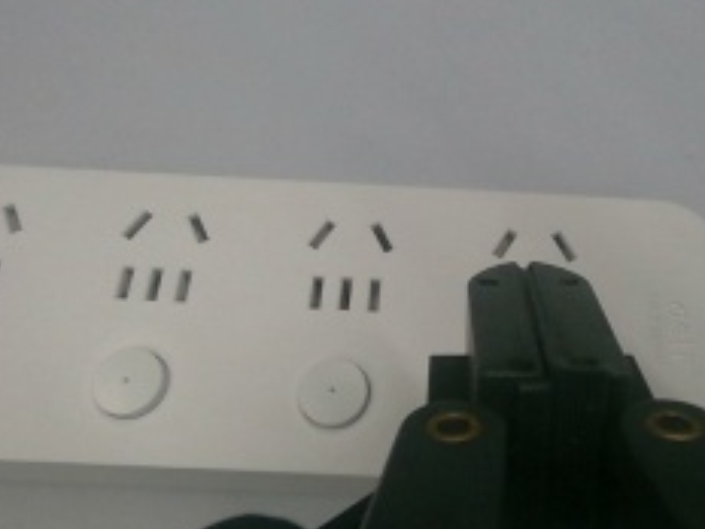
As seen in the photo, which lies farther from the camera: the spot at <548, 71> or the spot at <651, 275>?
spot at <548, 71>

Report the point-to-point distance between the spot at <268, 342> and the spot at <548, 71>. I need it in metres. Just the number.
0.128

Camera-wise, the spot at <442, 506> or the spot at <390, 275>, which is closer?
spot at <442, 506>

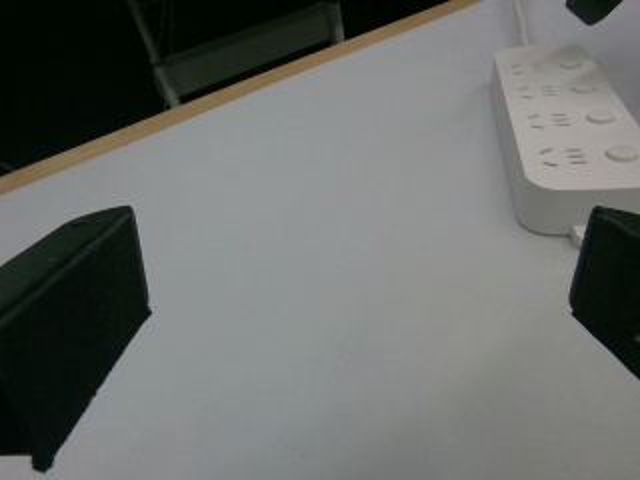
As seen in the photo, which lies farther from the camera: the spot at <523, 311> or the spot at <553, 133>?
spot at <553, 133>

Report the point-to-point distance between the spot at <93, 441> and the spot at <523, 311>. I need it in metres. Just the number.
0.209

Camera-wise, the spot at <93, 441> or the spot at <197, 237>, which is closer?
spot at <93, 441>

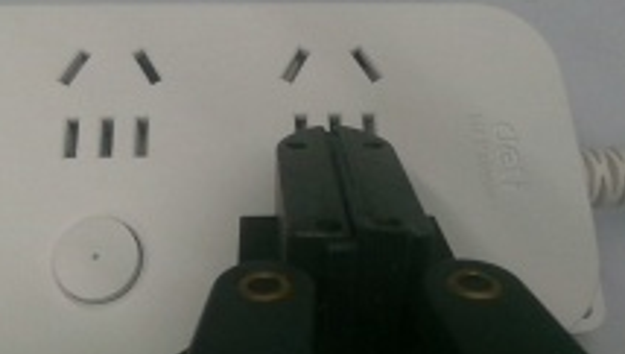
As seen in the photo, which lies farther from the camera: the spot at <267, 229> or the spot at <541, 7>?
spot at <541, 7>

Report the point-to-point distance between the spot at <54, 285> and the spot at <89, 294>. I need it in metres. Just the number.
0.006

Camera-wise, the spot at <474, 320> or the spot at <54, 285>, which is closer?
spot at <474, 320>

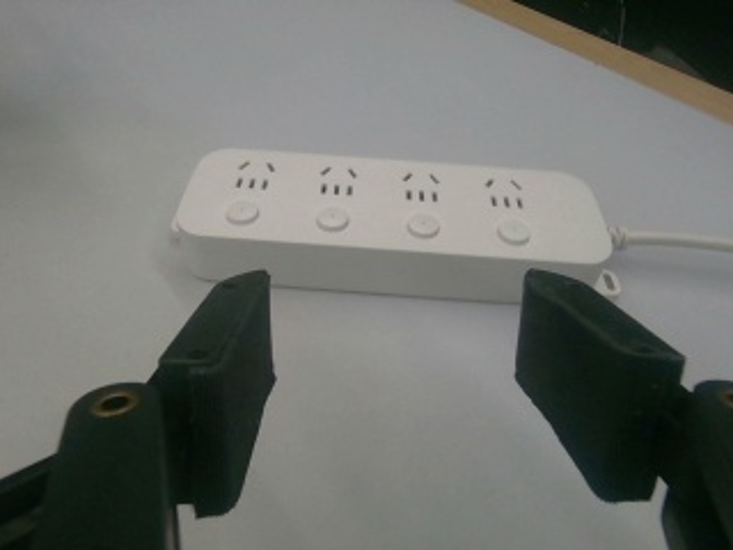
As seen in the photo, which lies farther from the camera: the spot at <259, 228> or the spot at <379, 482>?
spot at <259, 228>

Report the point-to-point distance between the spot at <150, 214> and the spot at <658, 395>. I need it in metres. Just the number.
0.259

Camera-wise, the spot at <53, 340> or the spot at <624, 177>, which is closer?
spot at <53, 340>

